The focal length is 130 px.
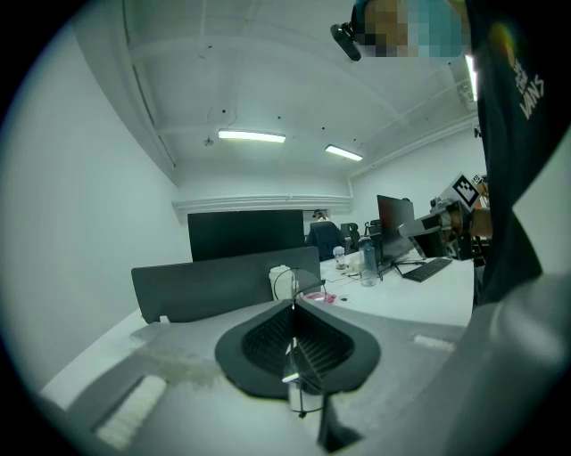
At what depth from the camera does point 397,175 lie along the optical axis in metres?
2.76

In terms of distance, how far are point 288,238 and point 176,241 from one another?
9.559ft

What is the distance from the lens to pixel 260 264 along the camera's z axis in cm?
52.9

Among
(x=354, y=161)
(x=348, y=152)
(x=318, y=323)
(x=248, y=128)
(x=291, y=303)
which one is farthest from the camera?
(x=354, y=161)

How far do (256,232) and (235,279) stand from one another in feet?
0.88

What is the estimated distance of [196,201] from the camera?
104.71 inches

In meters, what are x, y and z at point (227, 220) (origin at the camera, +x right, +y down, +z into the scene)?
(-0.302, -0.054, 0.611)

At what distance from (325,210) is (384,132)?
2.82 metres

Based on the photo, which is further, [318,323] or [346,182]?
[346,182]

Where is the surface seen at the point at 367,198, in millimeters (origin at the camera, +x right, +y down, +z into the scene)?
(2339, -1022, 3704)

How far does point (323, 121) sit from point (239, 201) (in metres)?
2.65

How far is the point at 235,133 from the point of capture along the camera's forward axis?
6.050 ft

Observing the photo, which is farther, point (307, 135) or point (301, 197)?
point (301, 197)

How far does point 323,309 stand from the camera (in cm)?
8.7

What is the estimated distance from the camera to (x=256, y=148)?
9.901 ft

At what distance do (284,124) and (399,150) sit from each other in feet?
9.20

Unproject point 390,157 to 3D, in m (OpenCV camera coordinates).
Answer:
(2.591, -1.935, 2.744)

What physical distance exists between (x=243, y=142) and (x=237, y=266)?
332.1 centimetres

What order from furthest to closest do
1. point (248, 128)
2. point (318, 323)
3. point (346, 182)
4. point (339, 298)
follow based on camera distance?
point (346, 182) > point (248, 128) > point (339, 298) > point (318, 323)

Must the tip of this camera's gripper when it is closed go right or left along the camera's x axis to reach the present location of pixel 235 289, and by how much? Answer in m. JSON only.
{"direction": "left", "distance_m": 0.224}

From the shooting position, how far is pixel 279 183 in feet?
11.56

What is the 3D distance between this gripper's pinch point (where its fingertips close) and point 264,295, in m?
0.48

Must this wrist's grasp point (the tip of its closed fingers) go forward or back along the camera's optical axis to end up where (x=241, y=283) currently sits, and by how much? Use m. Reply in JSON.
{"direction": "forward", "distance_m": 0.385}

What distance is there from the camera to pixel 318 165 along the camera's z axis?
13.099 feet

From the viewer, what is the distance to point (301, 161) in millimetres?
3747

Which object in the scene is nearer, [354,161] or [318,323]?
[318,323]

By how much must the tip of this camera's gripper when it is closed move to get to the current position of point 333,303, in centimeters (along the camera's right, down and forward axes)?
(18.1, 26.1, 42.5)
